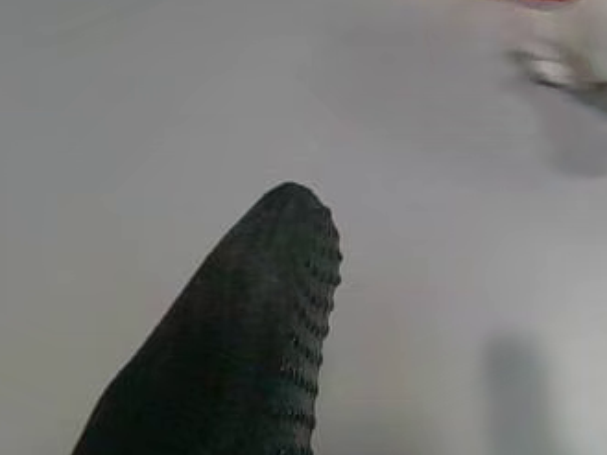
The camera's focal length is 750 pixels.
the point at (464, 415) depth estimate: 16.2 cm
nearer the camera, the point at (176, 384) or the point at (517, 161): the point at (176, 384)
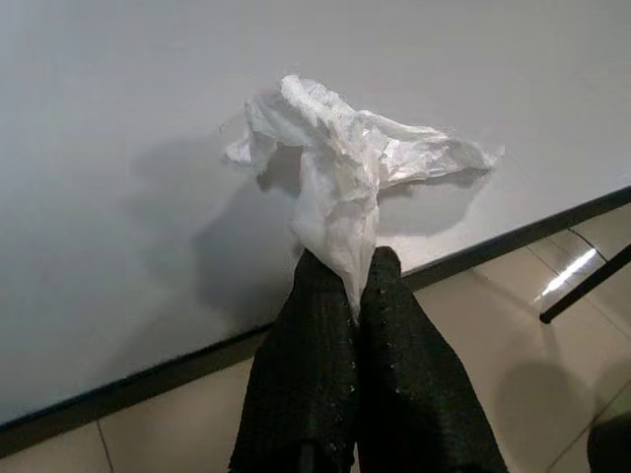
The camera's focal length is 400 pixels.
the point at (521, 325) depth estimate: 85.7 cm
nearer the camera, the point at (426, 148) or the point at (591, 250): the point at (426, 148)
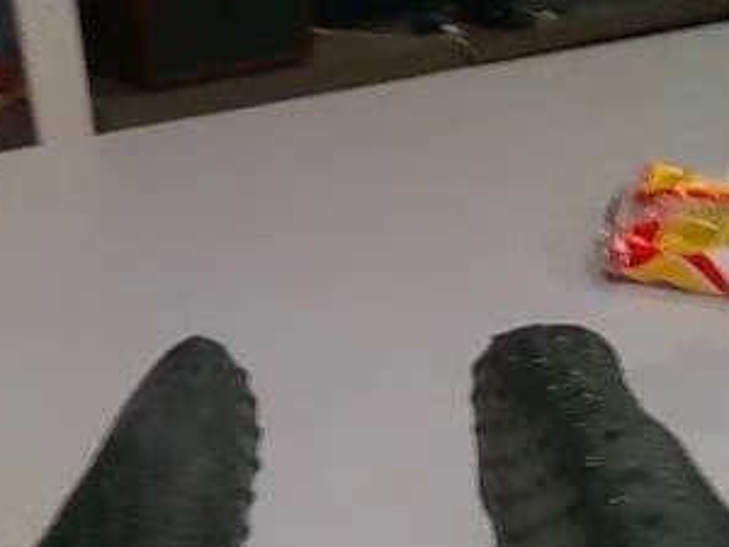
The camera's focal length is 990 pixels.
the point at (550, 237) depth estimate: 38.5 cm
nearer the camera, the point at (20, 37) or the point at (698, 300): the point at (698, 300)
